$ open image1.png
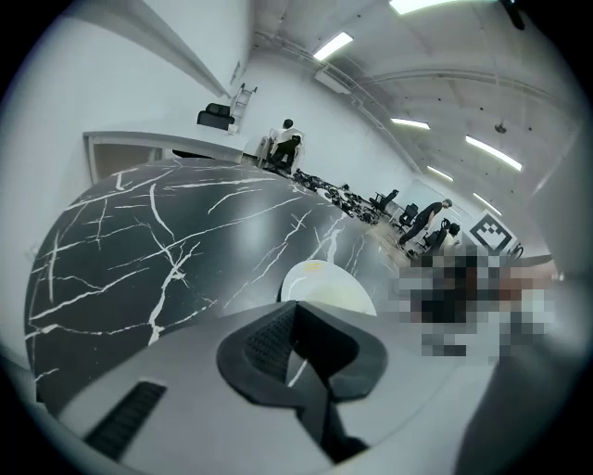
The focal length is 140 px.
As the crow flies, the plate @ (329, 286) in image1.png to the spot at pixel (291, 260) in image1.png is 0.2 ft.
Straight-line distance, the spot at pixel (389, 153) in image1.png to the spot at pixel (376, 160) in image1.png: 2.3 ft.
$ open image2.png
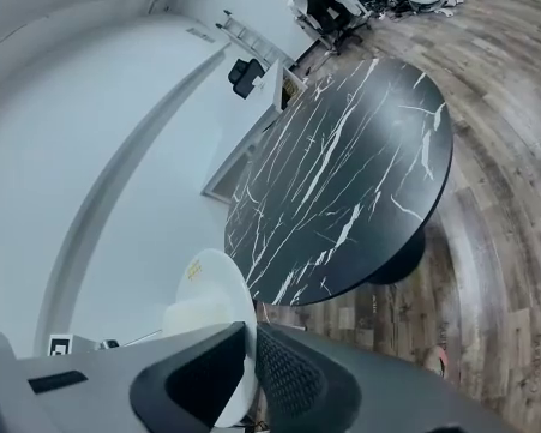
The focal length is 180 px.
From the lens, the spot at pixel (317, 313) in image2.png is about 3.3 ft away.
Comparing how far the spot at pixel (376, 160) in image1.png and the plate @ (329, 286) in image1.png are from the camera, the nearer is the plate @ (329, 286) in image1.png.
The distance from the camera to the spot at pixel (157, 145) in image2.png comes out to 4.5 ft.
